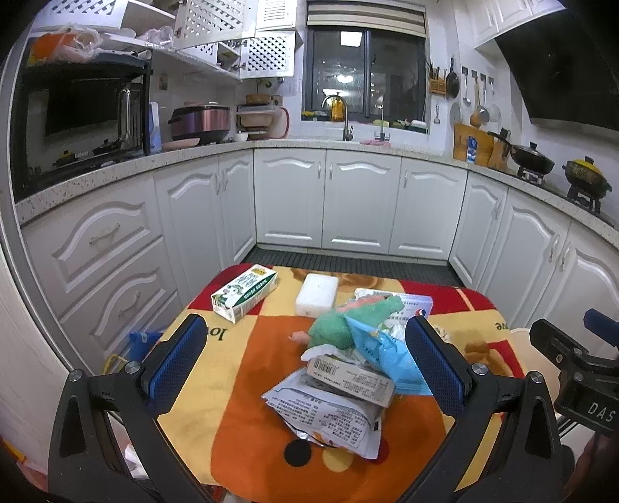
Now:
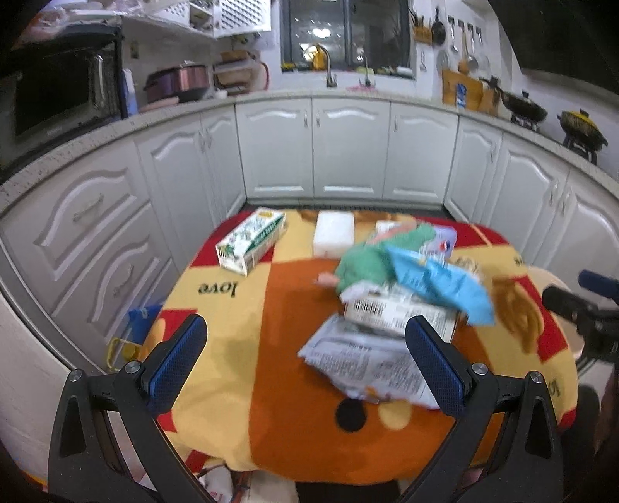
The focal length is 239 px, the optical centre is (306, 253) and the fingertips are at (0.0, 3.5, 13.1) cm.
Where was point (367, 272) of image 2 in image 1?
[332, 336]
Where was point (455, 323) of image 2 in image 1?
[393, 392]
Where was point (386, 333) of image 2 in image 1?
[336, 391]
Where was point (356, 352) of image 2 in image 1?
[308, 402]
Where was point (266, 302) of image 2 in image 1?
[247, 349]
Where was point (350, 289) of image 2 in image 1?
[311, 351]
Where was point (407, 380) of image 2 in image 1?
[347, 432]
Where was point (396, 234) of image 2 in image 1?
[364, 304]
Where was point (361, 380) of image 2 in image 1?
[309, 425]
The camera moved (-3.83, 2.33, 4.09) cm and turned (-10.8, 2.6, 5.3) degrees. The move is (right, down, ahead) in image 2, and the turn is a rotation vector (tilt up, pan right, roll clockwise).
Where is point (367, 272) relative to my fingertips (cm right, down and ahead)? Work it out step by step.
In image 1: (332, 336)
Lens distortion: small
Corrected for the turn = (332, 336) rotated by (10.8, -2.6, -5.3) degrees = (325, 286)
Parallax in x = 325 - 367 = -42 px
Pixels from centre = 325 - 306 = 19 px
Depth = (focal length × move right - pixels from centre × move ahead) / parallax = (239 × (-3.83) - 19 × 4.09) / (-42) = (-915.37 - 77.71) / (-42) = -993.08 / (-42) = 23.6 cm
Right of the camera ≈ 6.2 cm
Down from the camera ≈ 1.9 cm
From the fingertips = (right, down, depth) - fingertips = (6.2, 1.9, 23.6) - (0.0, 3.5, 13.1) = (6.2, -1.6, 10.5) cm
If I closed now, would that point be between the fingertips? no
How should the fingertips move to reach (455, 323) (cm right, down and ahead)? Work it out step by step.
In image 1: (393, 392)
Lens distortion: too large to triangulate
Depth by eye ≈ 15.7 cm
Right of the camera ≈ 11.8 cm
Down from the camera ≈ 5.6 cm
From the fingertips = (right, down, depth) - fingertips = (11.8, 5.6, 15.7) - (0.0, 3.5, 13.1) = (11.8, 2.1, 2.6) cm
If I closed now, would that point be between the fingertips? no
